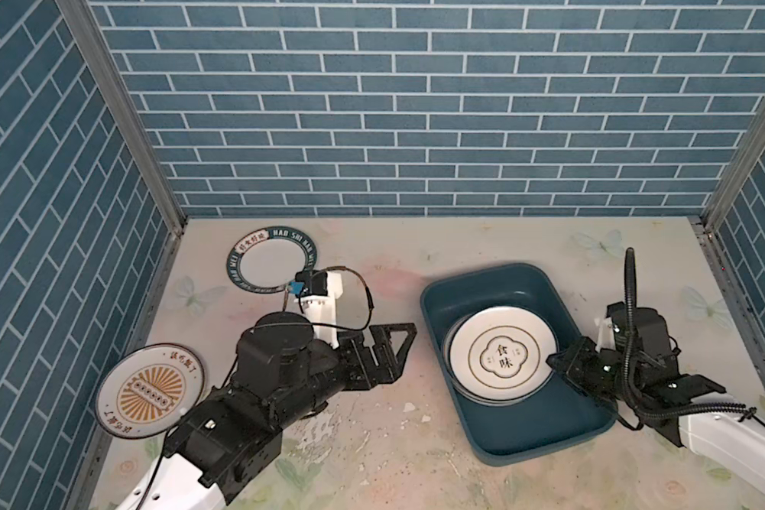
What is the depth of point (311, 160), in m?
1.178
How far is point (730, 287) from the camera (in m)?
1.188
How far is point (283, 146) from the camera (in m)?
1.149
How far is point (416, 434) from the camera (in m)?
0.931
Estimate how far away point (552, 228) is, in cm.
125.4
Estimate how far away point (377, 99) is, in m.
1.062
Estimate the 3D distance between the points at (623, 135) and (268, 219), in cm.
78.5
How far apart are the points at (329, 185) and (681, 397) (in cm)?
84.4
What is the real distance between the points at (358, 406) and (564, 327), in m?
0.380
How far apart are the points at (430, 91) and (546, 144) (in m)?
0.263
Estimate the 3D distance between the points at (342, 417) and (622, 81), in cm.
78.4
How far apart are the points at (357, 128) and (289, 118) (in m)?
0.132
